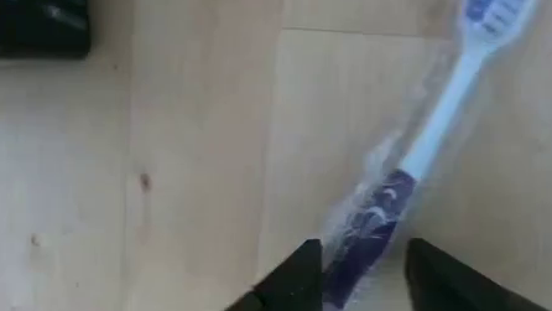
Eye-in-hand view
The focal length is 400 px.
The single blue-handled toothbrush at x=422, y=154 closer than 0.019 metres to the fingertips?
No.

